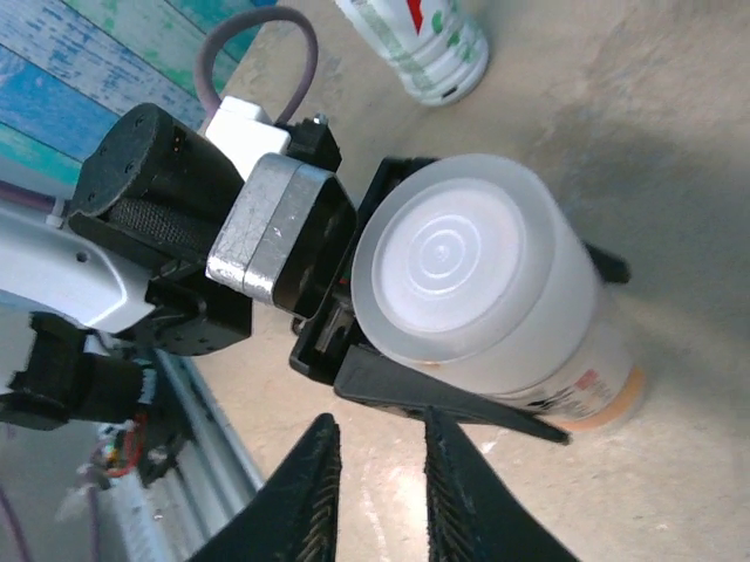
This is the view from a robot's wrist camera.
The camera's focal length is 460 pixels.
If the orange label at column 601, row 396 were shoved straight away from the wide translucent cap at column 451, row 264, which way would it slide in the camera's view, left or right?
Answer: right
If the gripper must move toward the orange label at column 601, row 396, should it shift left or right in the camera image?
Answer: right
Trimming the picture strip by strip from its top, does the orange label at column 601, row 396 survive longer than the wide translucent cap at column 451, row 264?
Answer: yes
